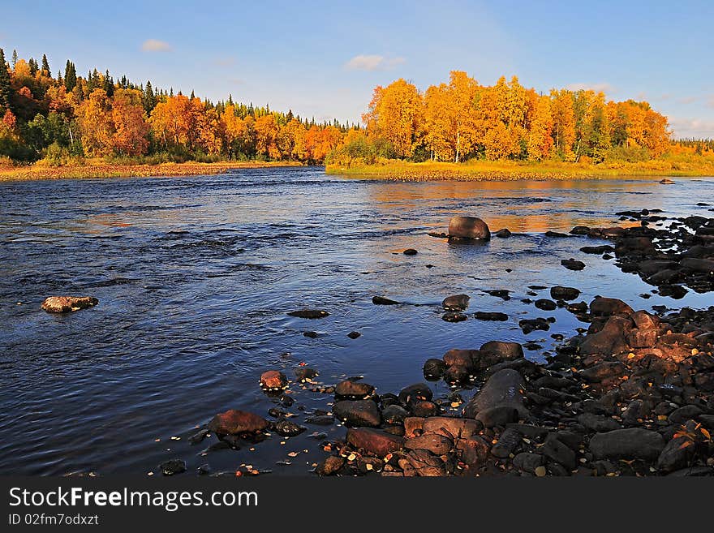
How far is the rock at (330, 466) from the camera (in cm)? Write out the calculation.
Endpoints: (319, 475), (342, 457)
Real span ~ 39.5 cm
Apparent span = sqrt((342 - 319)**2 + (475 - 457)**2) = 29 px
Focal length ~ 510 px
Distance from the camera = focal length * real span / apparent span = 510 * 39.5 / 29 = 694.7 cm
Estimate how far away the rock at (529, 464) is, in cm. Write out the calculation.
Endpoints: (512, 462), (542, 462)
Real span ~ 39.3 cm
Apparent span = 542 - 512 = 30 px
Distance from the camera = focal length * real span / apparent span = 510 * 39.3 / 30 = 668.1 cm
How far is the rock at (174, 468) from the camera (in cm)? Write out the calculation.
Endpoints: (159, 470), (186, 464)
Real span ~ 36.4 cm
Apparent span = sqrt((186 - 159)**2 + (470 - 464)**2) = 28 px
Distance from the camera = focal length * real span / apparent span = 510 * 36.4 / 28 = 663.0 cm
